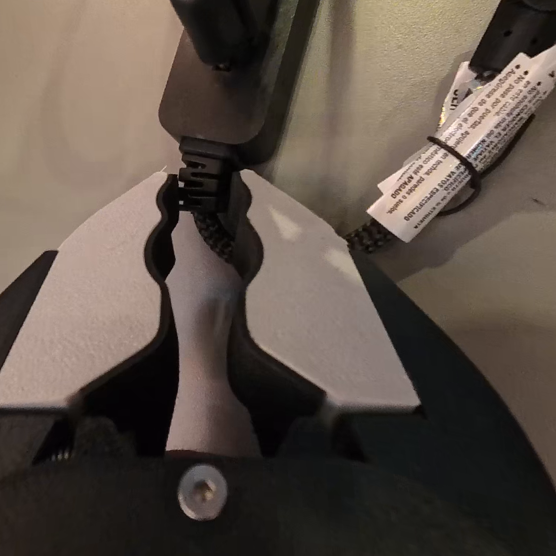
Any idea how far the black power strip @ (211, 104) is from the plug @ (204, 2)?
Roughly 3.4 cm
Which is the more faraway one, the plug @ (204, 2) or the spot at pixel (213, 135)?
The spot at pixel (213, 135)
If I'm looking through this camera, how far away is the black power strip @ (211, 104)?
Roughly 12.1 cm
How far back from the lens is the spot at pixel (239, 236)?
Roughly 10.5 cm
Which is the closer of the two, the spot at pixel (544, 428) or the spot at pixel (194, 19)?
The spot at pixel (194, 19)
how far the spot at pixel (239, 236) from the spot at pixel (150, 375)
Roughly 4.7 cm
